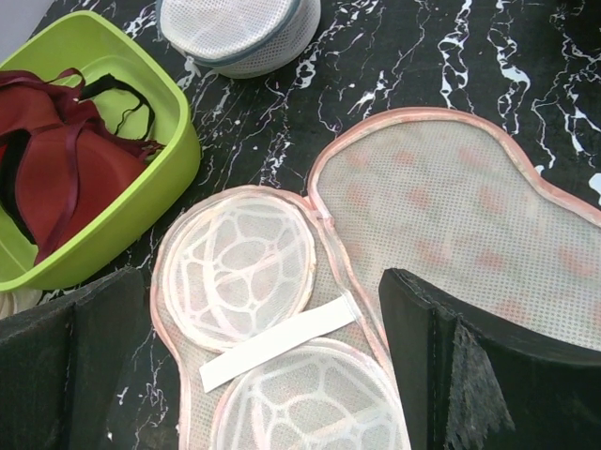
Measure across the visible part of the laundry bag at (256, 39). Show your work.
Physical size ≈ 16.1 cm
Edges: (167, 39), (311, 39)
Size in pixels = 311 - 167 = 144 px
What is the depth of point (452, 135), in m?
0.376
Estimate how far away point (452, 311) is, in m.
0.099
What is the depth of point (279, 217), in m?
0.381
